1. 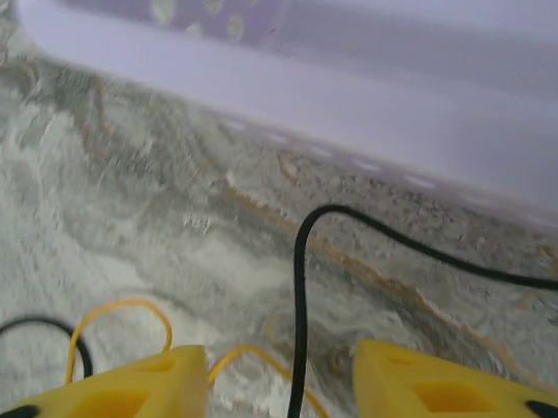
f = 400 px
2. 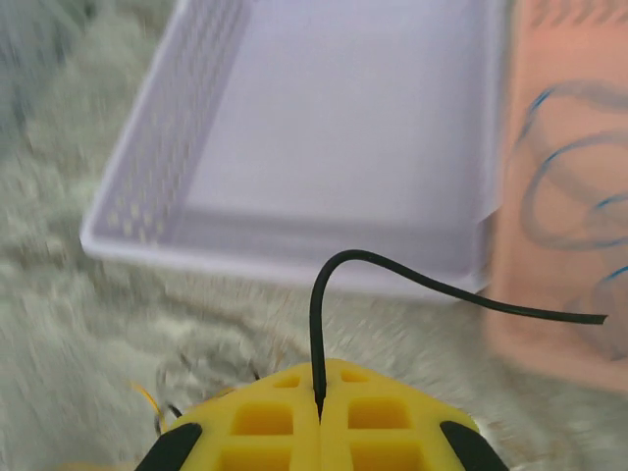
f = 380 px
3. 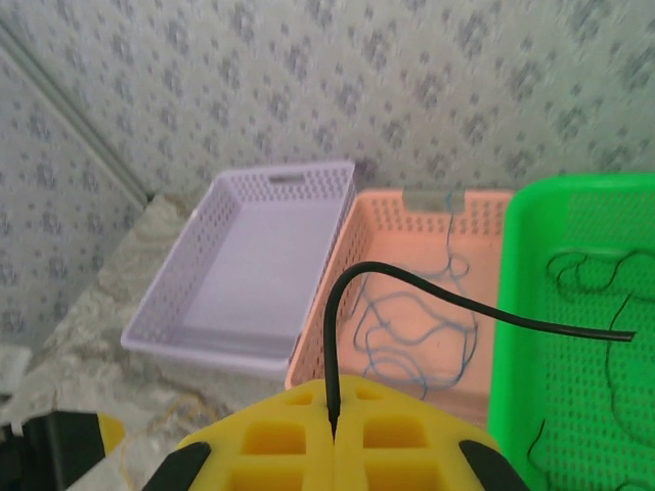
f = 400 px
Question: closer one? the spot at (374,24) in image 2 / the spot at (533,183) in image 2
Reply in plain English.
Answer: Of the spot at (374,24) in image 2 and the spot at (533,183) in image 2, the shallower in depth is the spot at (533,183) in image 2.

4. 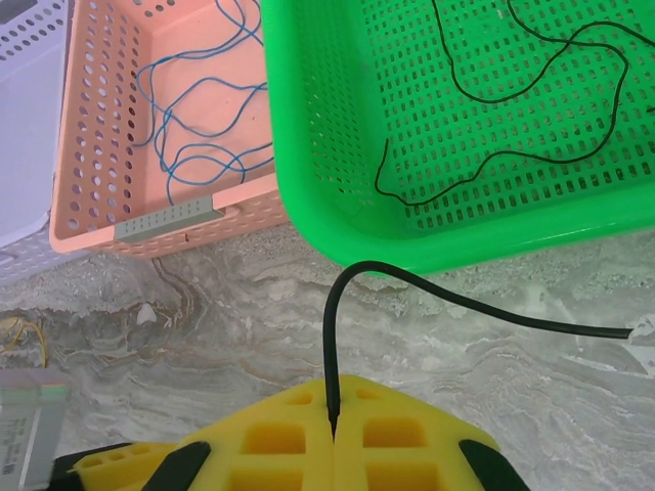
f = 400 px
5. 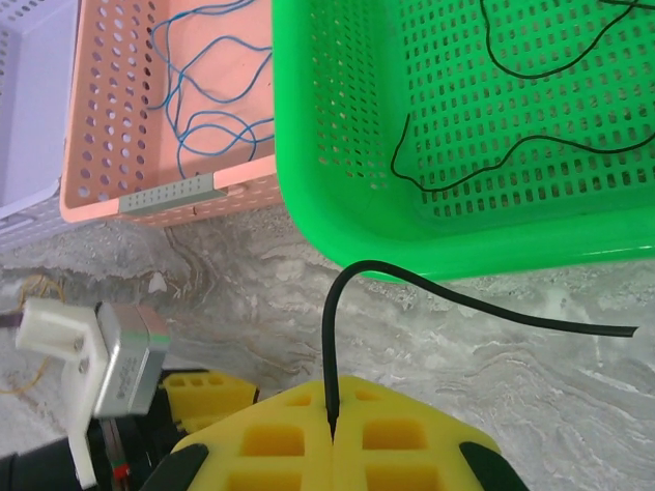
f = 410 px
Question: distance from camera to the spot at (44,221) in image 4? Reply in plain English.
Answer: The range from the camera to the spot at (44,221) in image 4 is 296 mm.

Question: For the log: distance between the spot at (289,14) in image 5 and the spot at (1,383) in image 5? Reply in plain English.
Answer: Measured in 3D, the distance from the spot at (289,14) in image 5 to the spot at (1,383) in image 5 is 468 mm.

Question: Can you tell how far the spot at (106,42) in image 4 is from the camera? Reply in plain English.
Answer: From the lens, the spot at (106,42) in image 4 is about 382 mm away.

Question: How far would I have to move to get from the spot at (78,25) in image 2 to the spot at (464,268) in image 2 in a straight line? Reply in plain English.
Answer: The direct distance between the spot at (78,25) in image 2 and the spot at (464,268) in image 2 works out to 630 mm.

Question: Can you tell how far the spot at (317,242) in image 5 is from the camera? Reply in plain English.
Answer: The depth of the spot at (317,242) in image 5 is 179 mm.

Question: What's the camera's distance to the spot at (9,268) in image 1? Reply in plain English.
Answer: As far as I can tell, the spot at (9,268) in image 1 is 174 mm from the camera.

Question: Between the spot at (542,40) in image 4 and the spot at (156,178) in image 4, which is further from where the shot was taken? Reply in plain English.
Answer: In terms of distance to the camera, between the spot at (156,178) in image 4 and the spot at (542,40) in image 4 the larger belongs to the spot at (156,178) in image 4.

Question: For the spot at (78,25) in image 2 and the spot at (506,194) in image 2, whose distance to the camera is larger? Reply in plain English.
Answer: Out of the spot at (78,25) in image 2 and the spot at (506,194) in image 2, the one further from the camera is the spot at (78,25) in image 2.

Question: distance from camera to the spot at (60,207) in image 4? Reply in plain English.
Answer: Measured from the camera, the spot at (60,207) in image 4 is 297 mm away.

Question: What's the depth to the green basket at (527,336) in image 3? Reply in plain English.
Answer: The camera's distance to the green basket at (527,336) in image 3 comes out to 417 mm.

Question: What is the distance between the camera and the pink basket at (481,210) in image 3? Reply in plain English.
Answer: The camera sees the pink basket at (481,210) in image 3 at a depth of 505 mm.

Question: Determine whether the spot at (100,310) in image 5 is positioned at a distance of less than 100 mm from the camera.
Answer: no

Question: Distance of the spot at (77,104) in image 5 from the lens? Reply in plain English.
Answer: Relative to the camera, the spot at (77,104) in image 5 sits at a depth of 312 mm.

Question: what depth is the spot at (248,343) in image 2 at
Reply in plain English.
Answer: The spot at (248,343) in image 2 appears at a camera distance of 282 mm.

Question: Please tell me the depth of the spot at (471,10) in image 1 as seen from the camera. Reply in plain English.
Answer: Looking through the camera, the spot at (471,10) in image 1 is about 133 mm away.

